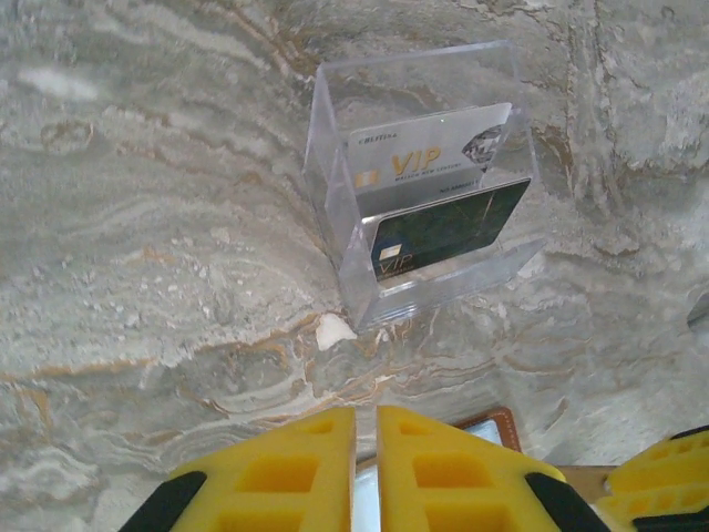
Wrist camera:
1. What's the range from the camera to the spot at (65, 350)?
19.2 cm
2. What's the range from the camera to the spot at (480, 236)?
24.1 cm
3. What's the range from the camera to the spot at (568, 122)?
30.0 cm
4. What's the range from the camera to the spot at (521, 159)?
27.8 cm
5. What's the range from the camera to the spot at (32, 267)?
19.3 cm
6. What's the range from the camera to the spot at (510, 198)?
22.0 cm
